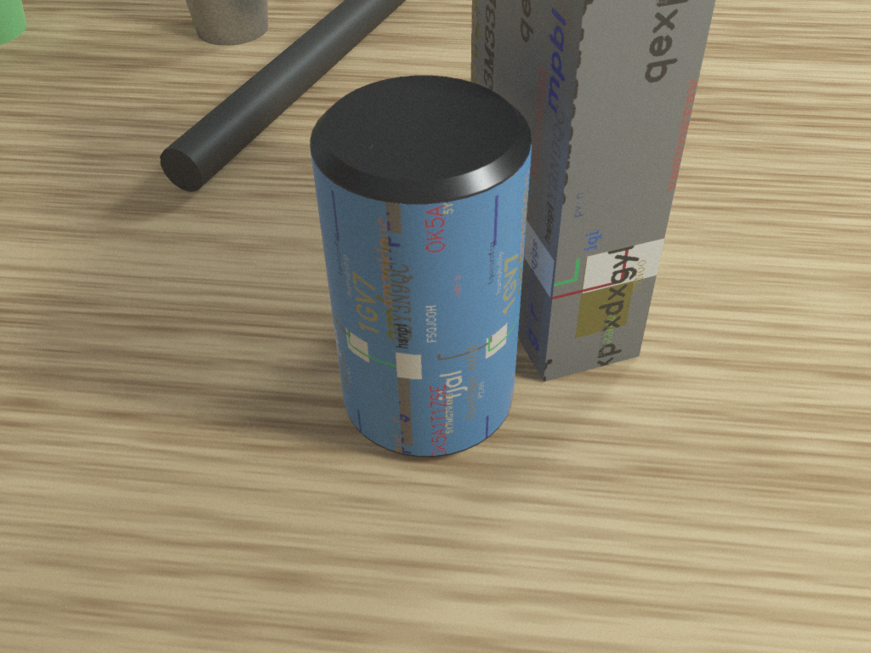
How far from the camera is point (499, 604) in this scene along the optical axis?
281 millimetres

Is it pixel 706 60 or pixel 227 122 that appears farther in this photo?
pixel 706 60

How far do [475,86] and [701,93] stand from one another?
278 millimetres

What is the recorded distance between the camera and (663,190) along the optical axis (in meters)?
0.30

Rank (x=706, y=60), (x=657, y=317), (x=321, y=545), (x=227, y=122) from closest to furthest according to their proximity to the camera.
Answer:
(x=321, y=545) → (x=657, y=317) → (x=227, y=122) → (x=706, y=60)

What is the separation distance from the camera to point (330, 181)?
24.8 centimetres

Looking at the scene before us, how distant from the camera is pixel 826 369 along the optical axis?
1.152 ft

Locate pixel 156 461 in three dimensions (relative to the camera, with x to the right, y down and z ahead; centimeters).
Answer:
(-10.3, 5.0, 32.3)

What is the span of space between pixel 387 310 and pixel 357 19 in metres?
0.32

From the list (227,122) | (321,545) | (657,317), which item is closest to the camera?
(321,545)

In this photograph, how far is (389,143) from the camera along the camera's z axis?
252 millimetres

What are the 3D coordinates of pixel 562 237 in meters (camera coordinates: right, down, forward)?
(0.043, -0.030, 0.297)

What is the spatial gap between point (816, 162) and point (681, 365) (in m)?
0.17

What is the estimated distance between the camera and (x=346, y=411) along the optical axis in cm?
33.9

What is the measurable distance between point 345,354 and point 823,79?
1.215 ft

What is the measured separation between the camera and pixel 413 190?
238 mm

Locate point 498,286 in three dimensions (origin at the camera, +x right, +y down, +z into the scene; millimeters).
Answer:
(19, -12, 273)

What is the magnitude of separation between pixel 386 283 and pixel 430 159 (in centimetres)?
4.0

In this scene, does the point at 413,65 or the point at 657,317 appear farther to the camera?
the point at 413,65

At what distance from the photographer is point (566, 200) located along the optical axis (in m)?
0.29

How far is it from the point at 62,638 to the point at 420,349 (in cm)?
14.4

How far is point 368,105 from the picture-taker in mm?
266

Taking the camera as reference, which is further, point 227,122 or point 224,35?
point 224,35
